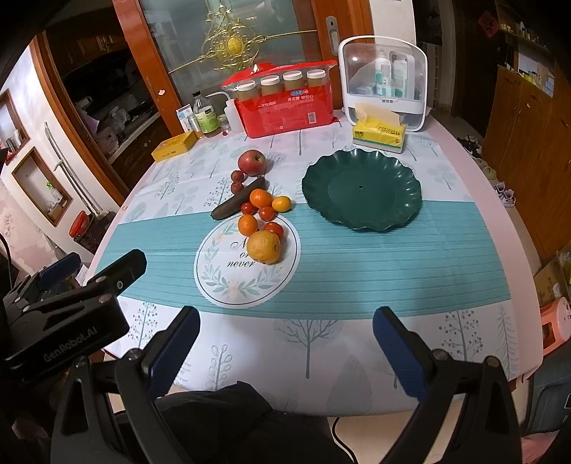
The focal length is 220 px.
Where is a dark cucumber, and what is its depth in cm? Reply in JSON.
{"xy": [231, 207], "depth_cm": 43.1}
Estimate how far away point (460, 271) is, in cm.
27.5
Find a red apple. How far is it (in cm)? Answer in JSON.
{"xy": [250, 161], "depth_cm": 47.1}
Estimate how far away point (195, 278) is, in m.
0.374
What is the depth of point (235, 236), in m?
0.413
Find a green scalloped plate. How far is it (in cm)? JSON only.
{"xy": [357, 189], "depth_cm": 41.1}
